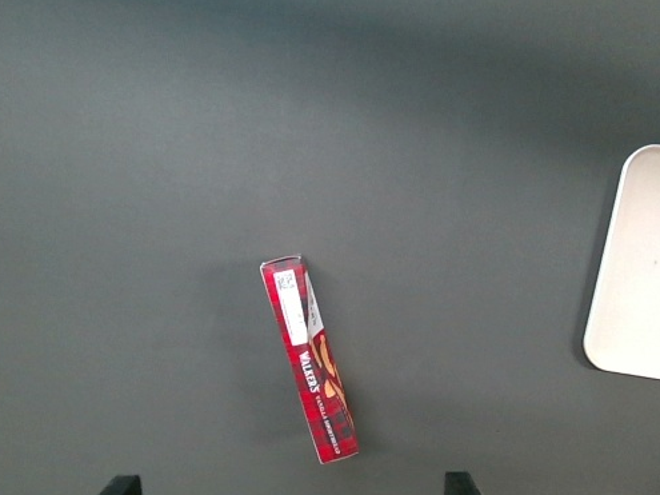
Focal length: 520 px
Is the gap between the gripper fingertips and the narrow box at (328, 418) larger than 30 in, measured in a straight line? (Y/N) N
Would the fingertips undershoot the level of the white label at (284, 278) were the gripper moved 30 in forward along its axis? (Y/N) N
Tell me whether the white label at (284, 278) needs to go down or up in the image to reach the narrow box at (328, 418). down
